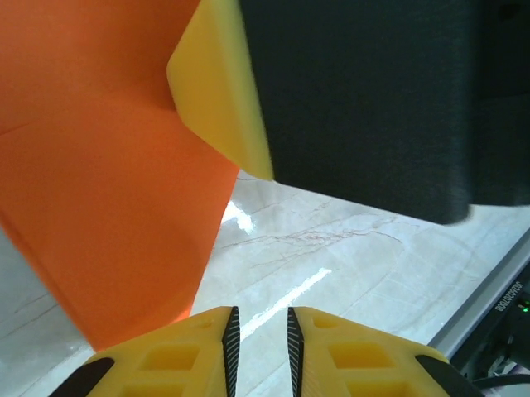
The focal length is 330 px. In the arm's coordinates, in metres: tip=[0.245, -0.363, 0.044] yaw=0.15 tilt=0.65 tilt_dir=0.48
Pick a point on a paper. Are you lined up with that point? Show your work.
Paper: at (108, 207)
Going straight down, the gripper lands at: (217, 284)
Error right in the picture ≈ -0.032 m
Error up in the picture ≈ 0.034 m
Picture right, in the arm's axes = (cos(yaw), sin(yaw)) = (cos(0.15), sin(0.15)) = (0.989, 0.149)
Picture up, in the arm's axes = (-sin(yaw), cos(yaw)) = (-0.149, 0.989)
Move = error right * picture right + error up * picture up = -0.032 * (0.989, 0.149) + 0.034 * (-0.149, 0.989) = (-0.037, 0.029) m
New position = tip + move = (0.245, -0.363) + (-0.037, 0.029) = (0.208, -0.334) m
Length of the move = sqrt((-0.037)^2 + 0.029^2) = 0.047 m
Lined up (within 0.02 m)? 0.047 >= 0.02, so no
